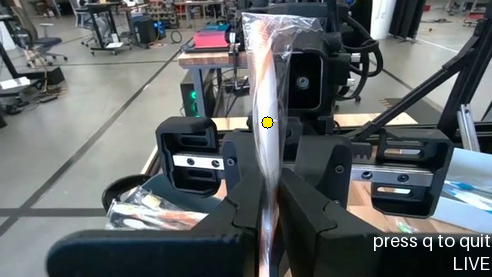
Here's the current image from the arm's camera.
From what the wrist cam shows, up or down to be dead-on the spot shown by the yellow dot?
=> up
